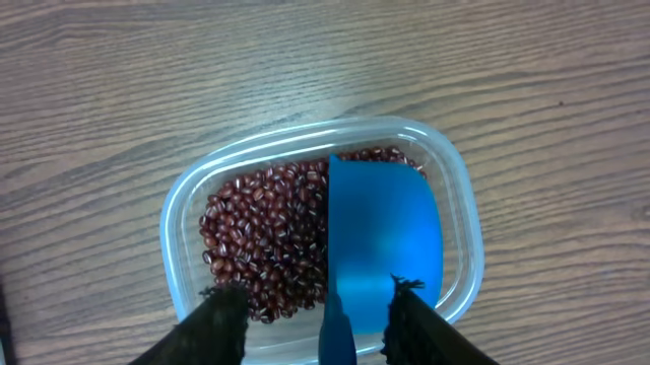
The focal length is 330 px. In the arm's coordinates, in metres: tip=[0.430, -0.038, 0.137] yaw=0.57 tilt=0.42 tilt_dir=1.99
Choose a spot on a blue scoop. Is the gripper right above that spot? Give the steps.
Blue scoop: pixel (384, 239)
Spot straight below the gripper: (311, 236)
Offset right in the picture ~ 0.027 m
Offset up in the picture ~ 0.011 m
Picture right, in the arm's axes = (cos(yaw), sin(yaw)) = (cos(0.57), sin(0.57)) = (0.842, 0.540)
Picture up, in the arm's axes = (-sin(yaw), cos(yaw)) = (-0.540, 0.842)
Move = offset right * picture right + offset up * picture up = 0.027 * (0.842, 0.540) + 0.011 * (-0.540, 0.842) = (0.017, 0.024) m
New position = tip + move = (0.430, -0.038) + (0.017, 0.024) = (0.447, -0.014) m
Length of the move = sqrt(0.017**2 + 0.024**2) = 0.029 m
Lined up (within 0.02 m)? 0.029 >= 0.02, so no
